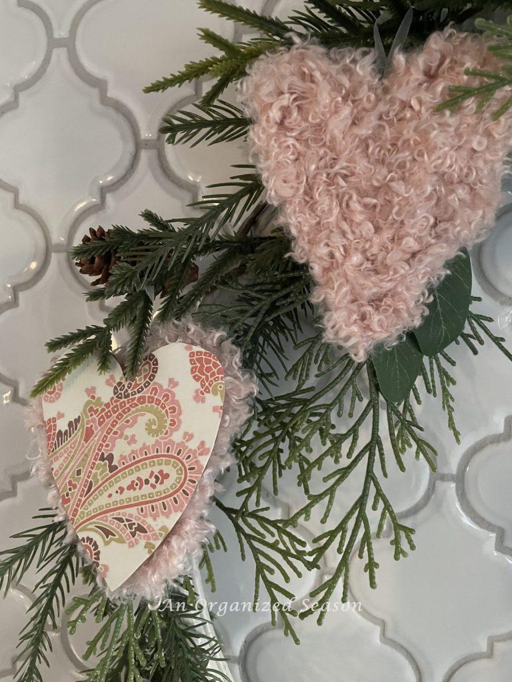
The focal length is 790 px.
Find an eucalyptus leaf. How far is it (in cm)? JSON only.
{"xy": [447, 308], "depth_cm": 33.9}
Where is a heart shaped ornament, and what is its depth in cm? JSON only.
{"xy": [133, 451], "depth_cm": 35.9}
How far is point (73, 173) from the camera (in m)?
0.43
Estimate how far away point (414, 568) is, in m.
0.41
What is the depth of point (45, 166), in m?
0.44
